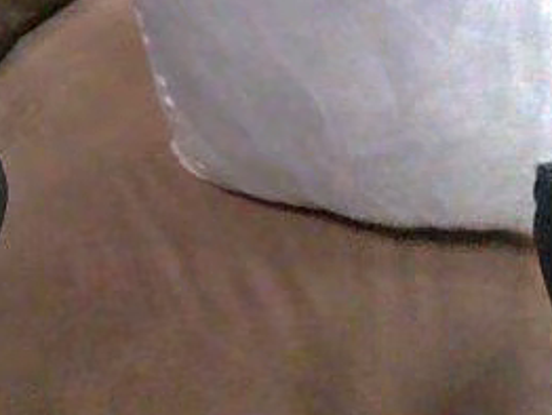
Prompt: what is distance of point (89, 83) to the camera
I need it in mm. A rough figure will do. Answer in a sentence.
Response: That's 650 millimeters.

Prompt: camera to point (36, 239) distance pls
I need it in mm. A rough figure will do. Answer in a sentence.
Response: It's roughly 582 millimeters from the lens.

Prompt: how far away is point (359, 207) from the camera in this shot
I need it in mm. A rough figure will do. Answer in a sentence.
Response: It's 500 millimeters away.

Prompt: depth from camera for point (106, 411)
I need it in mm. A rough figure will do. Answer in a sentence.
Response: Point (106, 411) sits about 517 millimeters away.

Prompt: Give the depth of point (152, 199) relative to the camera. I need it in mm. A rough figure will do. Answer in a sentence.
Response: That's 576 millimeters.

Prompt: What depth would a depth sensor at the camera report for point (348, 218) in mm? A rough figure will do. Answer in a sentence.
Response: The depth is 542 millimeters.

